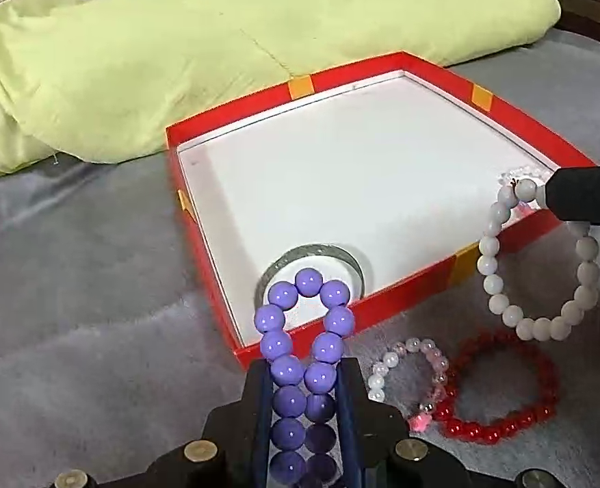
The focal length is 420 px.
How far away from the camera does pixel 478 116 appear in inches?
13.38

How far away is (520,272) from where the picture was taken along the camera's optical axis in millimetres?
223

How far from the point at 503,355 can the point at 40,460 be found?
26.7 centimetres

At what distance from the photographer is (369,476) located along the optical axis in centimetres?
7.3

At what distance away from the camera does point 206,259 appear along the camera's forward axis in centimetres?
25.9

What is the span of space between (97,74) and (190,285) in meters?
0.242

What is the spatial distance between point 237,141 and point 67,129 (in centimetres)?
17.2

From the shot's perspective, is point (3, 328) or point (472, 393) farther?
point (3, 328)

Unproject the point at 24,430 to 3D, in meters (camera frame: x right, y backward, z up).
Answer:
(-0.175, -0.206, -0.117)

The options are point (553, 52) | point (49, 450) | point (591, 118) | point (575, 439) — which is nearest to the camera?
point (575, 439)

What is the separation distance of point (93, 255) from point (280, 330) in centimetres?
25.3

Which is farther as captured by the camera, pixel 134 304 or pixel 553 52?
pixel 553 52

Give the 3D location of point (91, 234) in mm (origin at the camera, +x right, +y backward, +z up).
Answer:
(-183, -337, 10)

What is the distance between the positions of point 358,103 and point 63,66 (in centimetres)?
29.5

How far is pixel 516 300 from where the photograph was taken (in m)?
0.211

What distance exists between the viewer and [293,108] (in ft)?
1.329

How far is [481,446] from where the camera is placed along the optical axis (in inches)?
6.41

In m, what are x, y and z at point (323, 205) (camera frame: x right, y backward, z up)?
(0.016, -0.293, 0.027)

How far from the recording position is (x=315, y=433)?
11.2cm

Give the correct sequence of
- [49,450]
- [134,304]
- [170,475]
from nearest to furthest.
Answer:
[170,475] → [49,450] → [134,304]

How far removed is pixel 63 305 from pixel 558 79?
55.0cm

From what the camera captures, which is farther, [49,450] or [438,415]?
[49,450]

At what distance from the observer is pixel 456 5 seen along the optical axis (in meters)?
0.415
